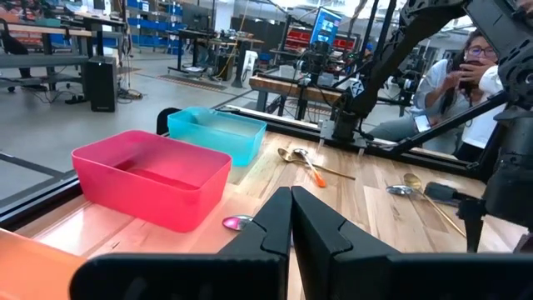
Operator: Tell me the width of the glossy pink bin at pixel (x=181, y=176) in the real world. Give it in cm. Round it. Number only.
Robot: 19
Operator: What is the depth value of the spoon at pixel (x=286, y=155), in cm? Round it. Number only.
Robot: 61
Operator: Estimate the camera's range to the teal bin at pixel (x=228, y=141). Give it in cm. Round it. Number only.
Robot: 52
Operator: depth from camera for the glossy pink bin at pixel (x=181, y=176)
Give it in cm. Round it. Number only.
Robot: 44
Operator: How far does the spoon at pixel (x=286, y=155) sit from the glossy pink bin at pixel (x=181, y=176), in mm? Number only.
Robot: 249
